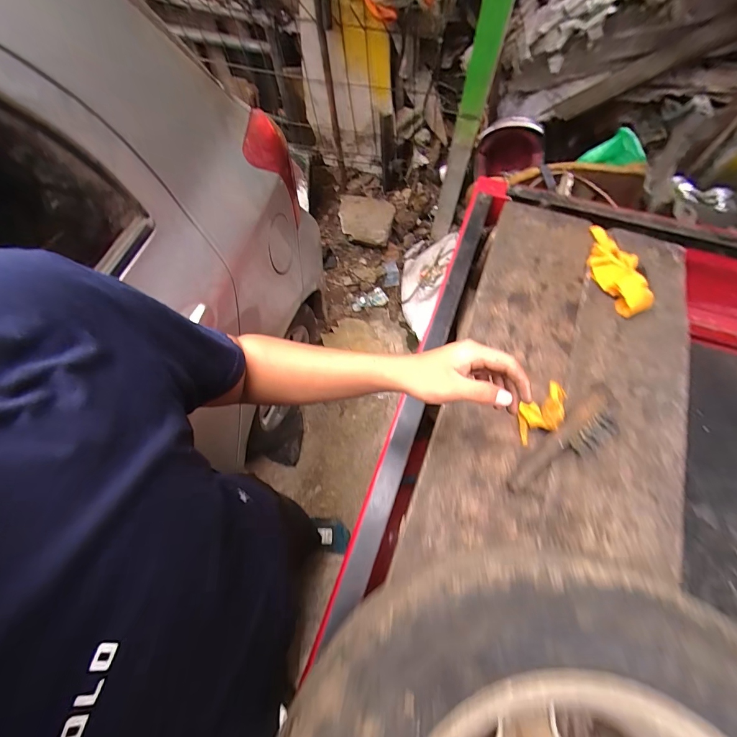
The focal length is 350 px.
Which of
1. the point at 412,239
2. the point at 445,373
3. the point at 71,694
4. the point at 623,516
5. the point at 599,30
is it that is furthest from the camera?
the point at 412,239

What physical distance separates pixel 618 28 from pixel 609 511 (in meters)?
1.327

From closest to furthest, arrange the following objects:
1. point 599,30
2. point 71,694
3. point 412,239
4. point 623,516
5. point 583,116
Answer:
point 71,694 < point 623,516 < point 599,30 < point 583,116 < point 412,239

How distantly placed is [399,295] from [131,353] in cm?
140.8

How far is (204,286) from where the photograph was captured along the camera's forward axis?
25.20 inches

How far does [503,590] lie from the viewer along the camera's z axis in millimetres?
303

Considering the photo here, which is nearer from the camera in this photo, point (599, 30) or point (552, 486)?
point (552, 486)

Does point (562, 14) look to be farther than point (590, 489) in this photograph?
Yes

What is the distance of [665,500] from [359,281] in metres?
1.372

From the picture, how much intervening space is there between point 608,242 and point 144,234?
0.773 meters

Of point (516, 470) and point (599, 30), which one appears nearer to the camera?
point (516, 470)

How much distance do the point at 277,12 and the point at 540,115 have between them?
964 millimetres

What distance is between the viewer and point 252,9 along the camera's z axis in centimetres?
120.5

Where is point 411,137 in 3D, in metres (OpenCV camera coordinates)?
(0.181, -0.968, 1.462)

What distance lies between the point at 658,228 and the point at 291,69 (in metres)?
1.384

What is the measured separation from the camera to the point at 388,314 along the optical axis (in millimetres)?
1561

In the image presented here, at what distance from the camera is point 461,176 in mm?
1379

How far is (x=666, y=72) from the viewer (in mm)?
1073

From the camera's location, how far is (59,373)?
0.181 m

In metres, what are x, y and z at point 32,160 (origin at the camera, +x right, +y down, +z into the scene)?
(-0.405, -0.250, 0.421)

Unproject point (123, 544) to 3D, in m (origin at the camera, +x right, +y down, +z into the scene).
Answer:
(-0.128, 0.092, 0.183)

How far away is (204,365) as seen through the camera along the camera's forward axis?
1.069 ft

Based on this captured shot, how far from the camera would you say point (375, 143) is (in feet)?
5.002
